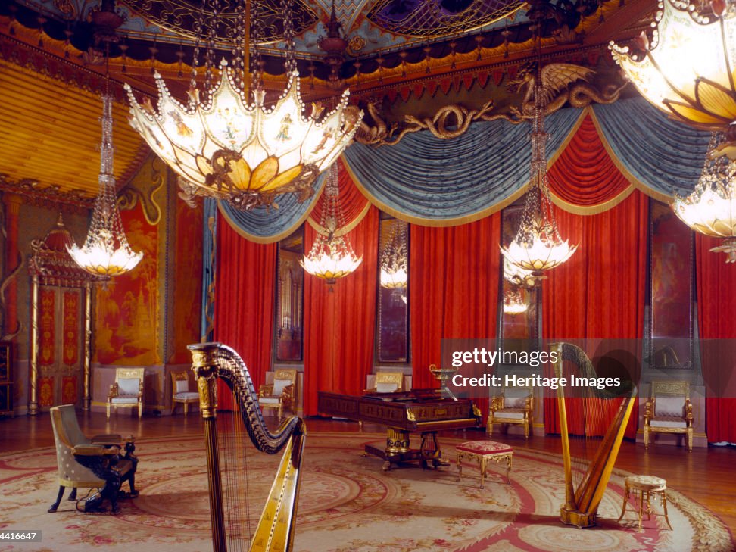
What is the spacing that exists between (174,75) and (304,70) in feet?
6.05

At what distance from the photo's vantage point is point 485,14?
27.3 ft

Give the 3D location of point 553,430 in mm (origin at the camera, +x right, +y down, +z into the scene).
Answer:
(2534, 2114, 8708)

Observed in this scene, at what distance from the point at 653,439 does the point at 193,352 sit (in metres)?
7.67

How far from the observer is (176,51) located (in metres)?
8.75

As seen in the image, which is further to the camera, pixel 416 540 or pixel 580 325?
pixel 580 325

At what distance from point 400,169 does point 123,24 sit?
4254 mm

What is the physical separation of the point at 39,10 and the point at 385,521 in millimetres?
7280

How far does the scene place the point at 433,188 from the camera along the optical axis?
9145mm

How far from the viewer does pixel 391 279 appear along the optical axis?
9.85m

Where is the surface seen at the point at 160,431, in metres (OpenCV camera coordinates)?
(-2.95, 2.20, 9.00)

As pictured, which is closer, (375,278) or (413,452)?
(413,452)

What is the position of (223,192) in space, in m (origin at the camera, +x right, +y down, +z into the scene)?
(-0.97, -0.56, 4.26)

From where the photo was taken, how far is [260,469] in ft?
21.8

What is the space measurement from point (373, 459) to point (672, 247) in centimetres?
476

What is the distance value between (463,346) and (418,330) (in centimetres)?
73

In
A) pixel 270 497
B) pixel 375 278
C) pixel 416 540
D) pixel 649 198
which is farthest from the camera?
pixel 375 278

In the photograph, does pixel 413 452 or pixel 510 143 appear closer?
pixel 413 452

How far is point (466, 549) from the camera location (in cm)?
421

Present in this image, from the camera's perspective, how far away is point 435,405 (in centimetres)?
634

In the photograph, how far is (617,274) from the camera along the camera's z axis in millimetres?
8352

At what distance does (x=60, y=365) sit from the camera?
35.8ft

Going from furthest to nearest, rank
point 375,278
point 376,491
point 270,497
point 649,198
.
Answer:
point 375,278 → point 649,198 → point 376,491 → point 270,497
